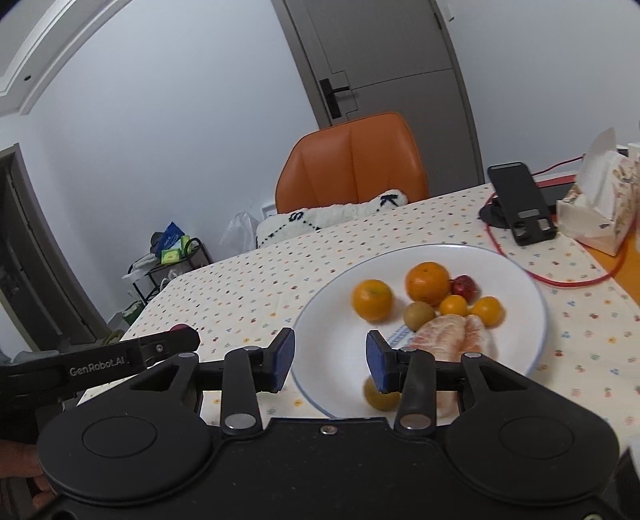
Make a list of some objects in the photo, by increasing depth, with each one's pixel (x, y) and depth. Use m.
1. brown-green round fruit: [381, 401], 0.181 m
2. peeled citrus segment: [477, 339], 0.187 m
3. peeled citrus segment: [443, 337], 0.200 m
4. orange fruit: [489, 309], 0.210 m
5. orange fruit: [452, 304], 0.227 m
6. brown-green round fruit: [417, 314], 0.234 m
7. white plate: [330, 367], 0.236 m
8. dark red fruit: [464, 286], 0.243 m
9. orange fruit: [429, 283], 0.248 m
10. orange fruit: [372, 300], 0.259 m
11. black smartphone: [525, 210], 0.307 m
12. black smartphone: [551, 194], 0.333 m
13. orange leather chair: [358, 161], 0.801 m
14. gray door: [365, 58], 1.339 m
15. white plastic bag: [239, 236], 1.625 m

